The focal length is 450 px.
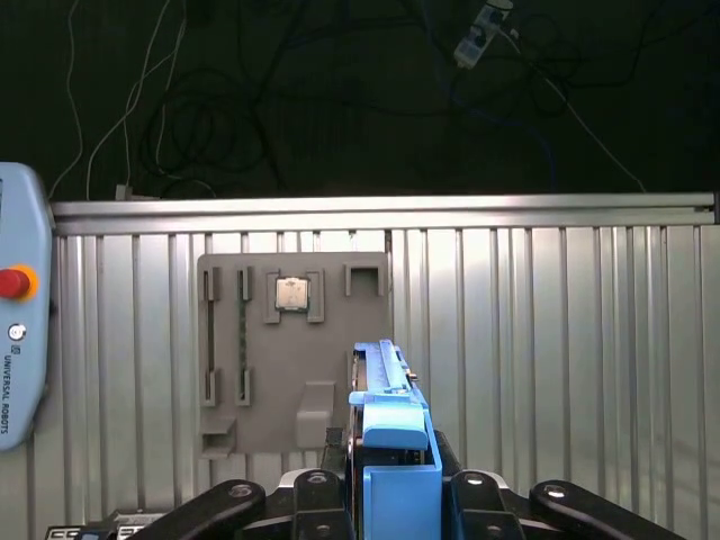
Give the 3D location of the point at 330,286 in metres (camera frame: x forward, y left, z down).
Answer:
(0.482, 0.032, 0.011)

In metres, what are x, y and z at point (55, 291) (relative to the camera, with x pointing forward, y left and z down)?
(0.481, 0.332, 0.017)

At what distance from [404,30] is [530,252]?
1.077 m

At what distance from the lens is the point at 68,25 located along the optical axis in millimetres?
1290

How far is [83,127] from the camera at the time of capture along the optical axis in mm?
1293

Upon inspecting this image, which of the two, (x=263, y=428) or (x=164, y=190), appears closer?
(x=263, y=428)

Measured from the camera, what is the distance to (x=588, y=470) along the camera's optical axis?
1.639ft

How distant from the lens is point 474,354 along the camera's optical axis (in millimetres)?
497

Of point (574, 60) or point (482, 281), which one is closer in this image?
point (482, 281)

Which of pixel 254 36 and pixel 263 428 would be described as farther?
pixel 254 36

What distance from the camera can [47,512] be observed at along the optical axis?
0.480m

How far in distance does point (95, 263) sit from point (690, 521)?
2.393 feet

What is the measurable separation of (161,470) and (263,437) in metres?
0.121

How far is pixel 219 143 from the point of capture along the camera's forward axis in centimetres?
130.2

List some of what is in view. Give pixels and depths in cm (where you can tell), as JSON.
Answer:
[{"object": "ribbed counter", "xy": [539, 338], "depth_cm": 49.9}, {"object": "grey holder", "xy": [258, 371], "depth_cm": 47.9}, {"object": "disk", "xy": [380, 387]}, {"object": "chip", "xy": [294, 296], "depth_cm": 47.1}]

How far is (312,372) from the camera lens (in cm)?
48.2

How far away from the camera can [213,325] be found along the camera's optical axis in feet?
1.565

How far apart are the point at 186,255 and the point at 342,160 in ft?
2.947
